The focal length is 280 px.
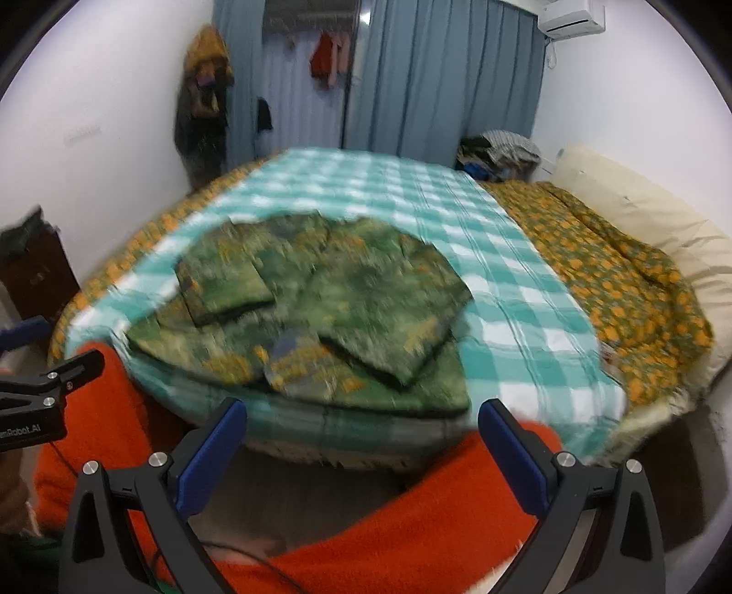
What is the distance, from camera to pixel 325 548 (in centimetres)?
19.7

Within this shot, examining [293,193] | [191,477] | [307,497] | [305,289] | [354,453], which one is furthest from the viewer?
[293,193]

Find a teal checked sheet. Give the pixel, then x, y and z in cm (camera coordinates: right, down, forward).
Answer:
[481, 256], at (35.9, -18.2, 78.0)

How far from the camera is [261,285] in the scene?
0.477 meters

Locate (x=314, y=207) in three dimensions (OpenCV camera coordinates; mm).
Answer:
(-158, -367, 890)

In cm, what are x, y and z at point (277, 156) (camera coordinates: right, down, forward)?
(-51.0, -98.8, 147.5)

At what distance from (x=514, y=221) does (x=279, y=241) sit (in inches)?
39.30

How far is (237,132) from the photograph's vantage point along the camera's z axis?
2134mm

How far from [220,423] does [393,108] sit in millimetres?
2710

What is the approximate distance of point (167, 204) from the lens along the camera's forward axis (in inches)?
80.98

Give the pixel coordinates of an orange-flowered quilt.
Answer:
[622, 279]

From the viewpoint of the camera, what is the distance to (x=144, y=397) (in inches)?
14.57

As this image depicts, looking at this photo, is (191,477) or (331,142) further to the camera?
(331,142)

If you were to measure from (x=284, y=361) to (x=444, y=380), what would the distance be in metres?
0.224

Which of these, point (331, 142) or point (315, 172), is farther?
point (331, 142)

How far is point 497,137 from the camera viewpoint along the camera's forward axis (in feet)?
6.439

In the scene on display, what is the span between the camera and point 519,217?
1.107 m

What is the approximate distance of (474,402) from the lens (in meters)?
0.387

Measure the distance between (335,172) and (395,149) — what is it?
1.382m
